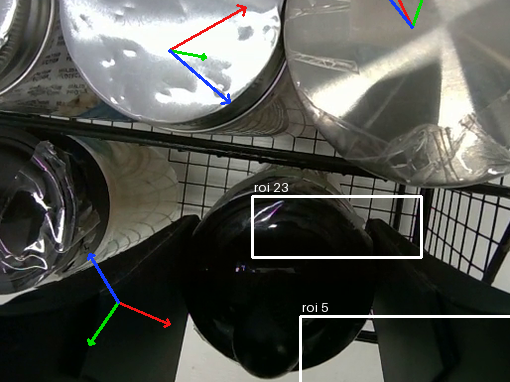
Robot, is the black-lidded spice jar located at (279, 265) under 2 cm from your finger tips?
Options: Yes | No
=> No
